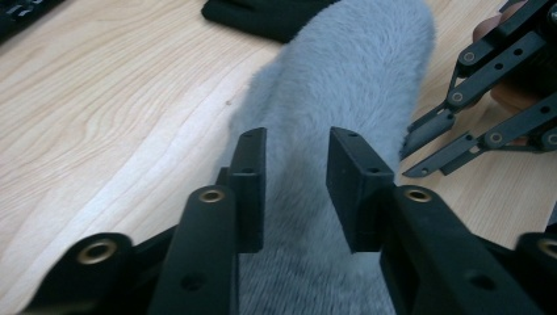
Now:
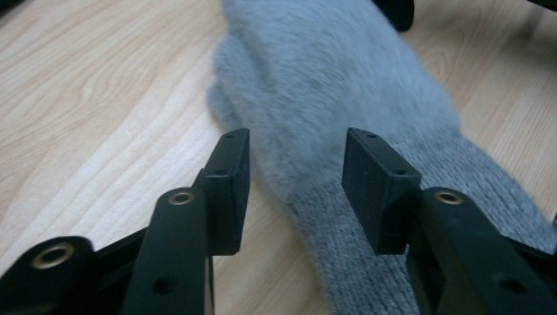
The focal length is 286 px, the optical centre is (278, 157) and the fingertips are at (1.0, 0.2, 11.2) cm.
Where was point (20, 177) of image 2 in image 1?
[19, 217]
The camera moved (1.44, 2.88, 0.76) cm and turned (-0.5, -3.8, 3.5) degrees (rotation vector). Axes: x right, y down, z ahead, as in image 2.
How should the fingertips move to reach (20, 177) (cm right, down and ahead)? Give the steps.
In image 1: (19, 217)
Lens distortion: small
With the camera's turn undone = (19, 217) rotated by (0.5, 3.8, -3.5) degrees = (56, 225)
Disparity in y = 225 − 177 = 48 px
Pixels from centre = 225 − 157 = 68 px
Depth = (focal length × move down − pixels from centre × move ahead) / disparity = (286 × 2.88 − 68 × 0.76) / 48 = (823.68 − 51.68) / 48 = 772 / 48 = 16.1 cm
Right of the camera ≈ -14.7 cm
Down from the camera ≈ 1.1 cm
From the fingertips = (right, down, depth) − fingertips = (-14.7, 1.1, 16.1) − (1.0, 0.2, 11.2) = (-15.7, 0.9, 4.9) cm
Would closing now pinch that exact spot? no
